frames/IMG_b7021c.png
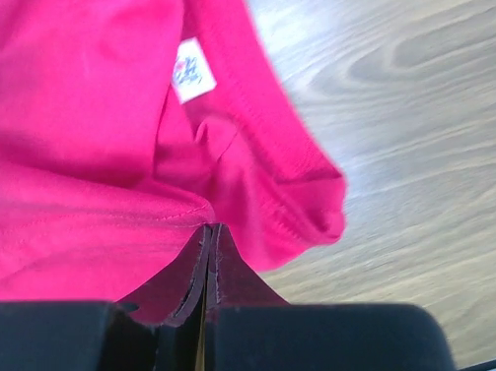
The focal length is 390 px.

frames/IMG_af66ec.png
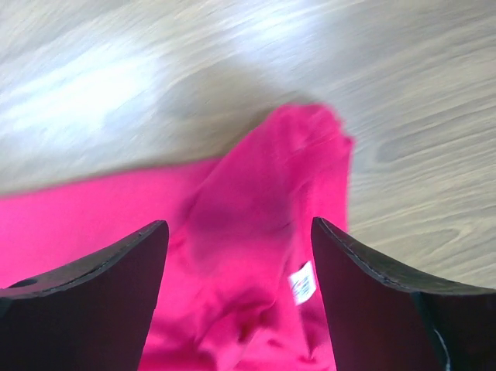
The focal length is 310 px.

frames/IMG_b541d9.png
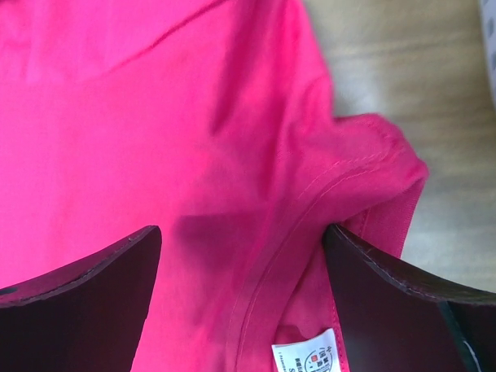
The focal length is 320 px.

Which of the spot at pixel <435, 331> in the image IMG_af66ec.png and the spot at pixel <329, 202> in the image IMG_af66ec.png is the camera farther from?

spot at pixel <329, 202> in the image IMG_af66ec.png

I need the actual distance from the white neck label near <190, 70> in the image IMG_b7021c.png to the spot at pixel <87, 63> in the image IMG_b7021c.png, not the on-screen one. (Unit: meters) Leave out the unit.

0.049

